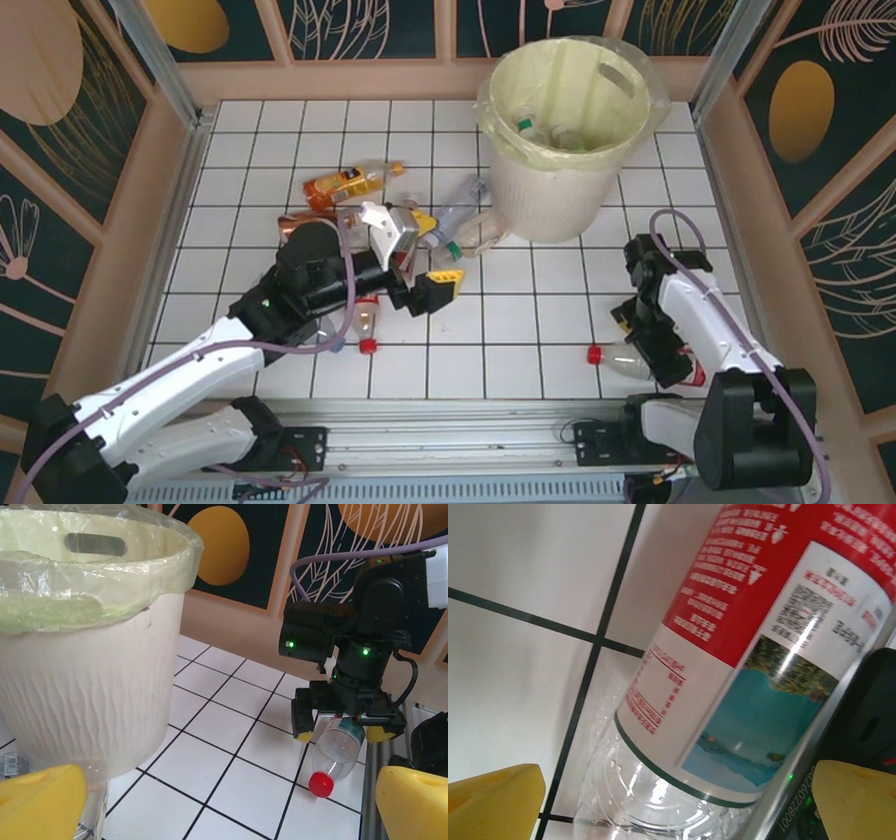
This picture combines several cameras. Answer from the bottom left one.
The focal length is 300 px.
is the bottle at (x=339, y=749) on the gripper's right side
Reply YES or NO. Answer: YES.
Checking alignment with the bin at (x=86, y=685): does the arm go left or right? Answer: Left.
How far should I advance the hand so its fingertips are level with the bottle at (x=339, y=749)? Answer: 28.2 cm.
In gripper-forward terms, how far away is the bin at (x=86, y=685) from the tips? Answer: 19.3 cm.
